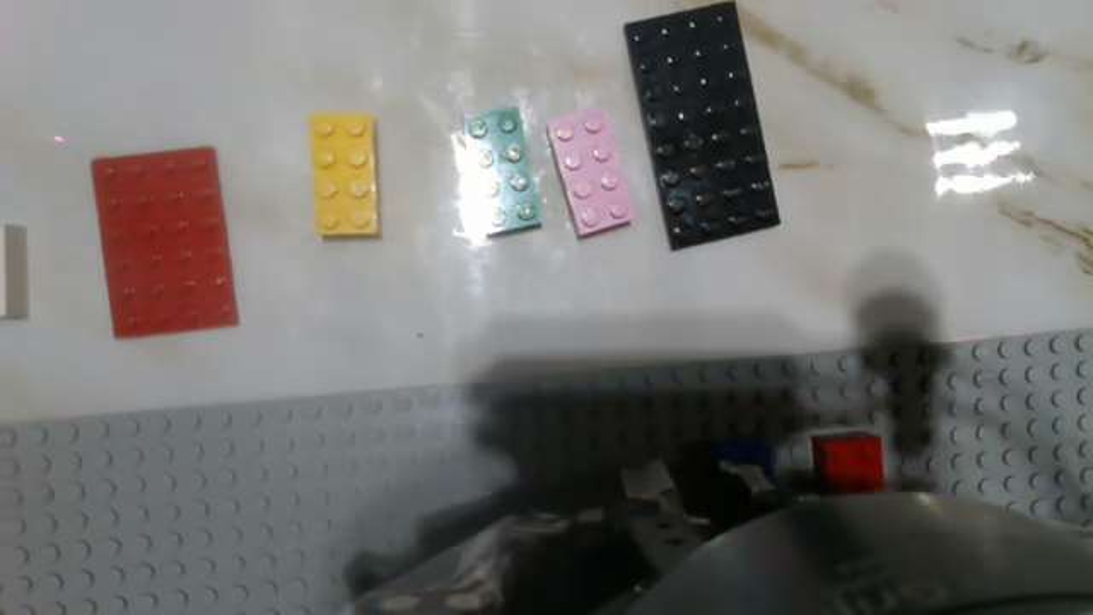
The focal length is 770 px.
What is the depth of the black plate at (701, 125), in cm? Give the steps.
True size ≈ 3.3 cm
Edge pixels: (646, 137), (758, 114)
Size in the image = √((758 - 646)² + (137 - 114)²) = 114 px
Distance = focal length × true size / size in the image = 770 × 3.3 / 114 = 22.3 cm
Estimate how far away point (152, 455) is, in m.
0.21
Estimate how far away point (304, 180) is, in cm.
21.1
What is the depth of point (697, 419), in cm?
22.3
